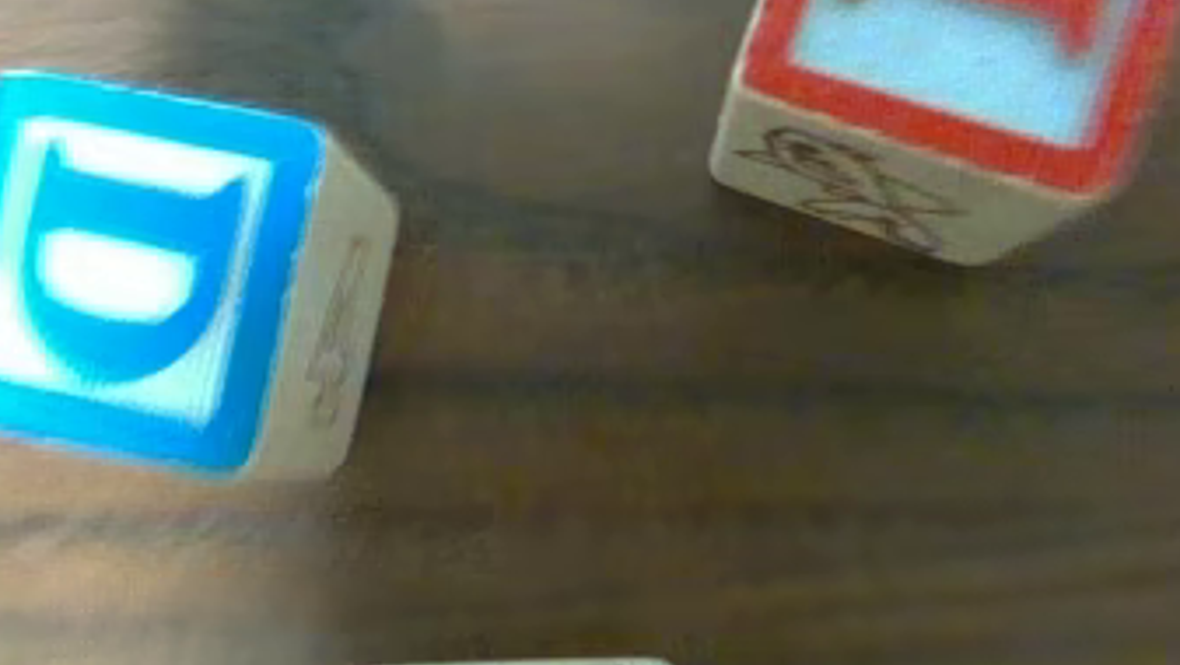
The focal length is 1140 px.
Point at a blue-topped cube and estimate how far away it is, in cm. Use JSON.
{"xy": [169, 246], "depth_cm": 9.4}
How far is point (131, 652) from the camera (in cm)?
12.5
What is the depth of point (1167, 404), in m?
0.111
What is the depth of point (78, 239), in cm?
9.5
